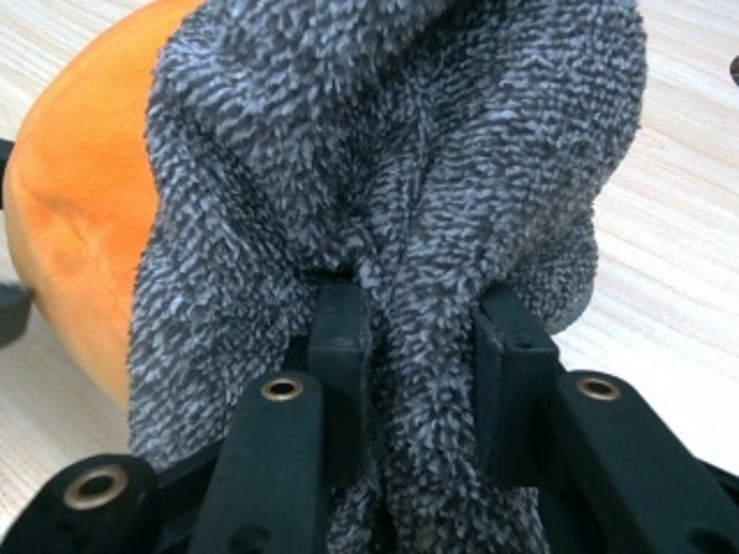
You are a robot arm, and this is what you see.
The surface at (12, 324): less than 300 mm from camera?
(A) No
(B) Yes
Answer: B
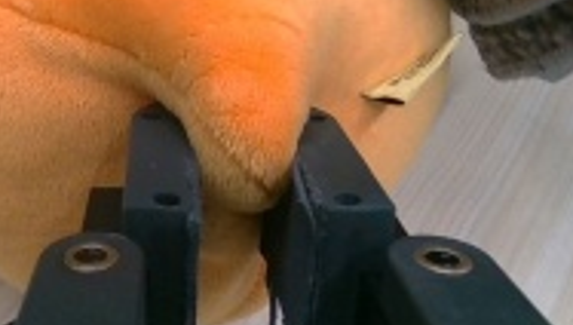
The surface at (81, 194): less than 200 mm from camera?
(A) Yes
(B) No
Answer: A
